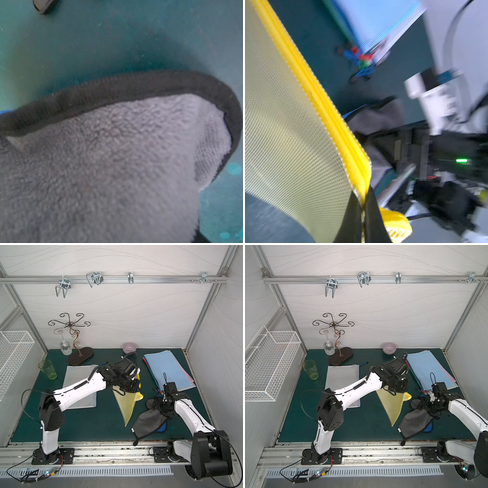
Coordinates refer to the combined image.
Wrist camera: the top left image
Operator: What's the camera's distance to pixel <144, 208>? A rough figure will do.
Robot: About 74 millimetres from the camera.
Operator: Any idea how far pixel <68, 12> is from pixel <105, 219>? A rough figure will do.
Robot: Roughly 113 millimetres.
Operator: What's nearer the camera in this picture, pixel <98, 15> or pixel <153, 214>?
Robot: Pixel <153, 214>, I think.
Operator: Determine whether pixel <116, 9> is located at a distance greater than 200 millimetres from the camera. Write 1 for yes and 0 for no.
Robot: 0
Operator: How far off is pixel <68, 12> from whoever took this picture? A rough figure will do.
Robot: About 95 millimetres.
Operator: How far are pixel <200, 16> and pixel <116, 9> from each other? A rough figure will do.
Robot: Close to 45 millimetres.
